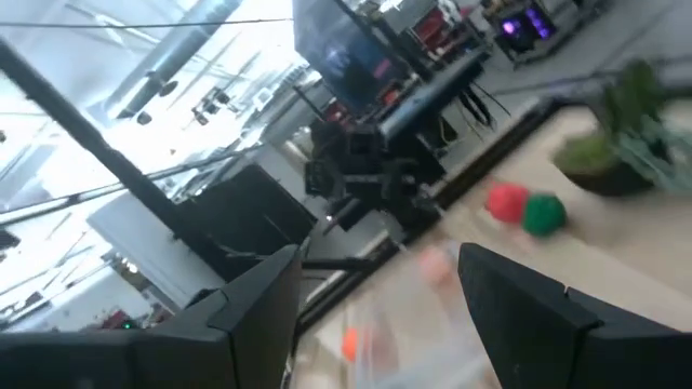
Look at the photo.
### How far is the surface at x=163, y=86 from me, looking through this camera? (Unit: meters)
roughly 4.005 m

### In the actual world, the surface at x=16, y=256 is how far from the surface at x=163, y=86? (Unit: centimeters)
roughly 250.7 cm

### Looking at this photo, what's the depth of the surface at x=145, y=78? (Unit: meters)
roughly 3.861 m

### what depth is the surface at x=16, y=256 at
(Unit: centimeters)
roughly 389.1 cm

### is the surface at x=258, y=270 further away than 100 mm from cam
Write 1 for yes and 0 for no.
0

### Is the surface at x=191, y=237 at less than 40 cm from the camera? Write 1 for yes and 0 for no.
0

